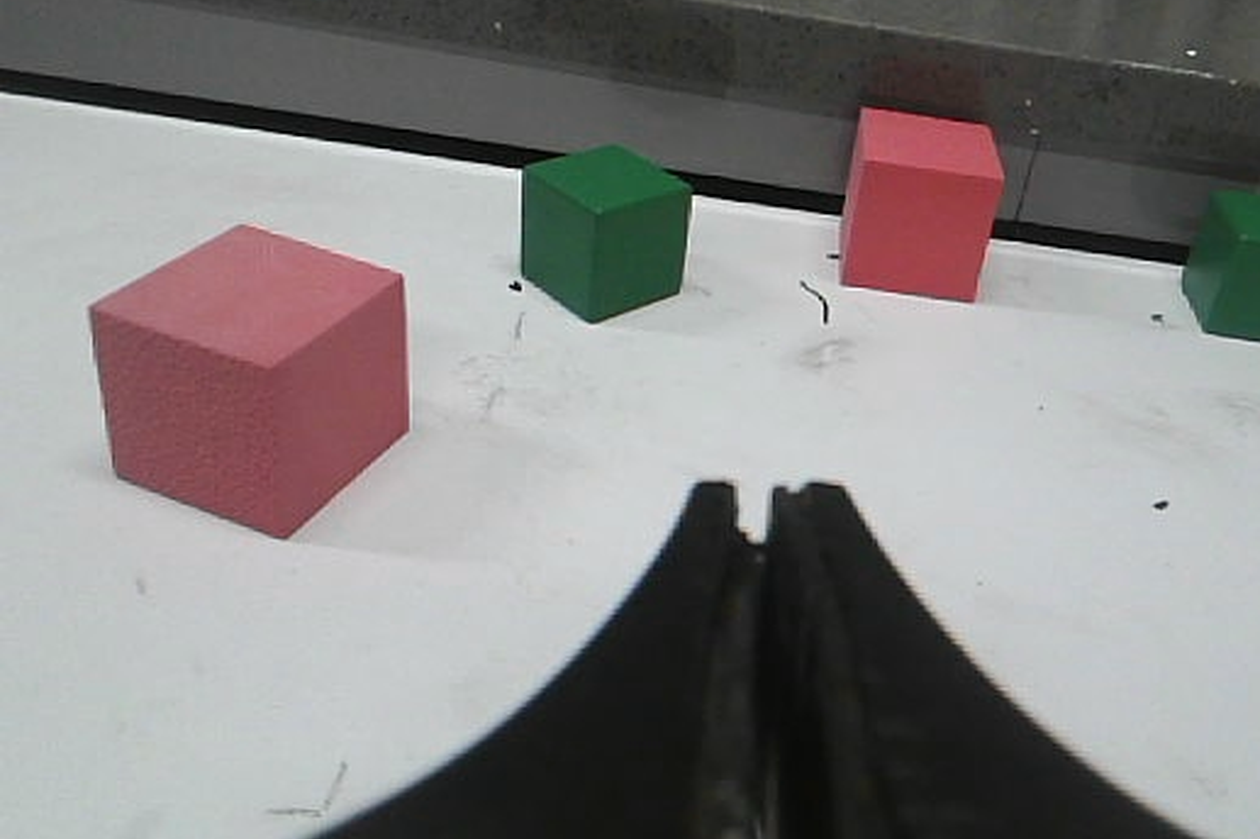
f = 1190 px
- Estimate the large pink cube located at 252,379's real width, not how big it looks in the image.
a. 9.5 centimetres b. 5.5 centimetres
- a. 9.5 centimetres
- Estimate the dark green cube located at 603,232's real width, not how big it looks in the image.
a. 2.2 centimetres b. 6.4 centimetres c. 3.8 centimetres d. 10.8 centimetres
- b. 6.4 centimetres
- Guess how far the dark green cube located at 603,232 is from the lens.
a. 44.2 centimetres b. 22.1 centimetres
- a. 44.2 centimetres
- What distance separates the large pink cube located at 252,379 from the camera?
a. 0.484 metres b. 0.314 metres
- b. 0.314 metres
